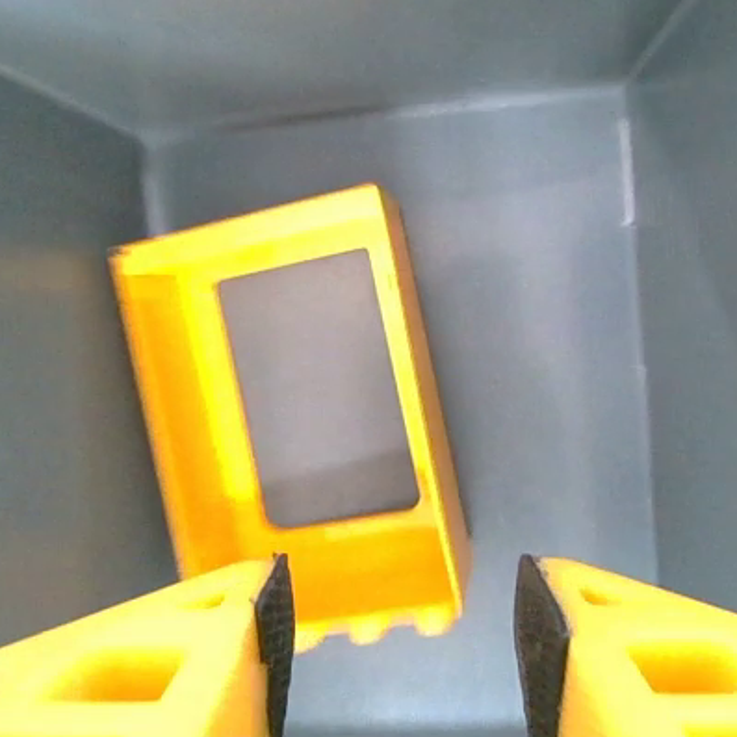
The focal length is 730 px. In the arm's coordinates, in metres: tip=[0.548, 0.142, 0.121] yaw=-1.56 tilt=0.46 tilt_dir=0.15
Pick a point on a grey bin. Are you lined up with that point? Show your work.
Grey bin: at (665, 147)
Spot straight below the gripper: (424, 471)
Error right in the image ≈ 0.054 m
Error up in the image ≈ 0.071 m
Image right, in the arm's axes = (cos(yaw), sin(yaw)) = (cos(-1.56), sin(-1.56)) = (0.011, -1.000)
Image up, in the arm's axes = (-sin(yaw), cos(yaw)) = (1.000, 0.011)
Move = error right × image right + error up × image up = 0.054 × (0.011, -1.000) + 0.071 × (1.000, 0.011) = (0.072, -0.053) m
Target = tip + move = (0.548, 0.142) + (0.072, -0.053) = (0.620, 0.089) m
Distance to move = √(0.072² + (-0.053)²) = 0.089 m
Lined up (within 0.02 m)? 0.089 ≥ 0.02, so no
